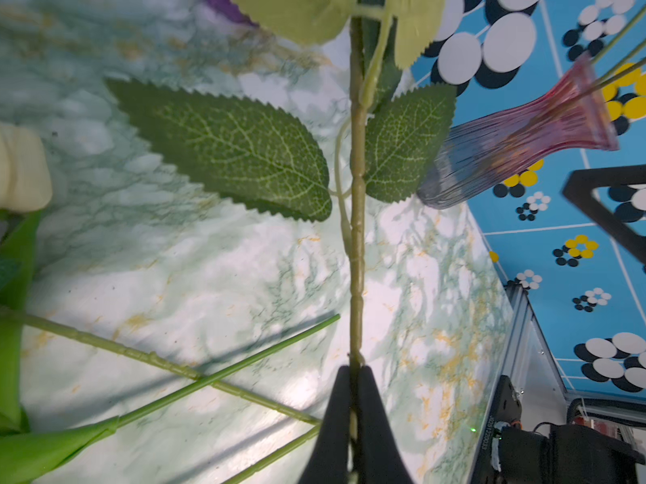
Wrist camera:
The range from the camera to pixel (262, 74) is eleven inches.
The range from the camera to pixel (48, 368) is six inches.
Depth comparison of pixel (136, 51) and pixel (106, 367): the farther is pixel (136, 51).
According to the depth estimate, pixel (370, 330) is eleven inches from the camera.
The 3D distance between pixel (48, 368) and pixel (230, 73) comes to nine inches.
